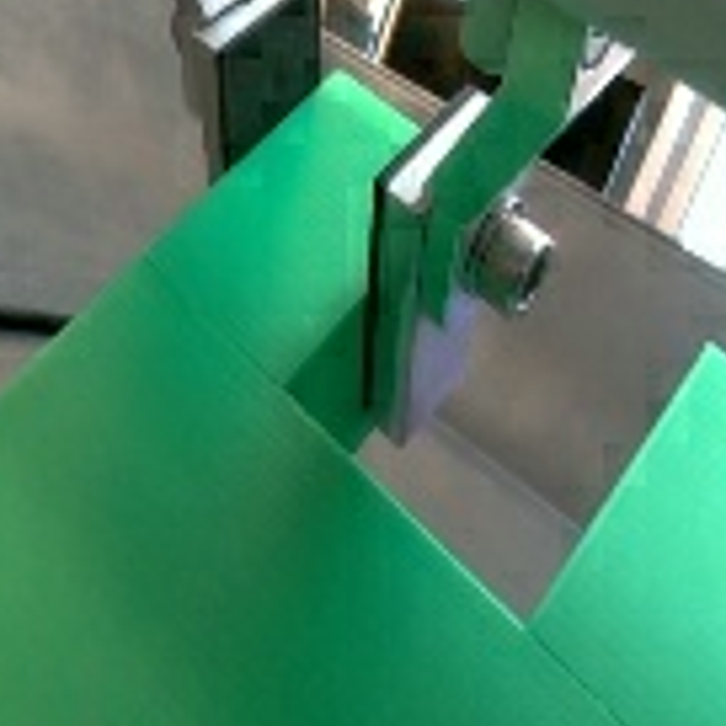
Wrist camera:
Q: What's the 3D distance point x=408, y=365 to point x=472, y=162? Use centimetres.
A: 2.8 centimetres
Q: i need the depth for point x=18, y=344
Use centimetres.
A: 31.6 centimetres
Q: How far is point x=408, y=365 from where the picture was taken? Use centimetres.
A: 13.0 centimetres
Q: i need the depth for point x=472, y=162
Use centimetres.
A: 11.2 centimetres
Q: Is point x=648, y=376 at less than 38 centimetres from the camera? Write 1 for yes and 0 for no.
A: 0
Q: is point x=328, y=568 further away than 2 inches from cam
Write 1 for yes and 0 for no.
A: 1
